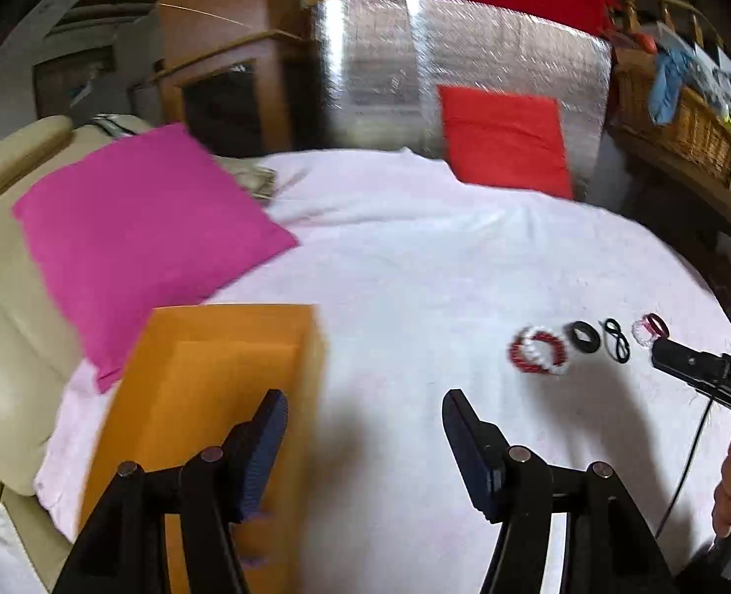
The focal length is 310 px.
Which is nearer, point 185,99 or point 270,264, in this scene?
point 270,264

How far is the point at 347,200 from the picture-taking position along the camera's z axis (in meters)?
0.567

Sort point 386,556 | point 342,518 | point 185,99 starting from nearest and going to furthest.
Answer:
1. point 386,556
2. point 342,518
3. point 185,99

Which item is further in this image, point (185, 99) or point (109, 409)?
point (185, 99)

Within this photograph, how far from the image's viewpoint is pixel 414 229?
20.12 inches

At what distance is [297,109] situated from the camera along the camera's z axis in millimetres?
802

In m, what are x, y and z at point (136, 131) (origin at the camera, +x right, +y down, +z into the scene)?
(-0.624, -0.472, 0.563)

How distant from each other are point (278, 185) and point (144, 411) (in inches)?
18.38

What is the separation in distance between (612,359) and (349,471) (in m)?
0.318

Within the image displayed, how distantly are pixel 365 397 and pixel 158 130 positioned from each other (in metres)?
0.575

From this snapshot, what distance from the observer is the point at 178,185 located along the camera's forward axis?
37.8 centimetres

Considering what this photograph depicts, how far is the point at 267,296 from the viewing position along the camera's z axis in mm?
388

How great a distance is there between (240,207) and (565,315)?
0.495 meters

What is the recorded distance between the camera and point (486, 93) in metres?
0.742

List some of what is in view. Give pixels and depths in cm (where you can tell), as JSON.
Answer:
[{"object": "dark red ring", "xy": [653, 327]}, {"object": "orange box", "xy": [215, 403], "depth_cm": 25.8}, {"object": "black ring", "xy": [583, 336]}, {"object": "red pillow", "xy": [507, 138], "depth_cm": 72.9}, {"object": "pink pillow", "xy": [136, 235], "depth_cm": 31.3}, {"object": "white cloth", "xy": [413, 274], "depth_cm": 40.4}]

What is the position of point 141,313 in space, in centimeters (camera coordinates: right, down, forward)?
(-27.9, 1.6, 30.4)

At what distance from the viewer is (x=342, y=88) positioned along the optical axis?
83.1 cm

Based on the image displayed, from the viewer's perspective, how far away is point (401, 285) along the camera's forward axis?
15.22 inches
